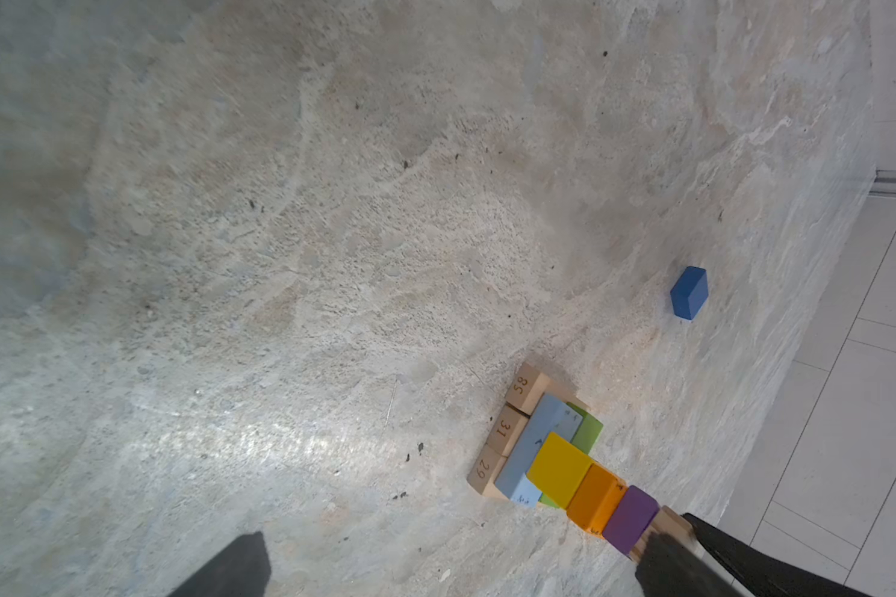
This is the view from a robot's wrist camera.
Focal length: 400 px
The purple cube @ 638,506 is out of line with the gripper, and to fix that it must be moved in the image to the left.
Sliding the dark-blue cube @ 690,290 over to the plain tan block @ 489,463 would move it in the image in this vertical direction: down.
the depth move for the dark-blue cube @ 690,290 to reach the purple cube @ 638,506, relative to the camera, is closer
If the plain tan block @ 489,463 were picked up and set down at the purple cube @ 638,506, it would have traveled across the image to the right.
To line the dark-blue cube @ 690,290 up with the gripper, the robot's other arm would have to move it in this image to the left.
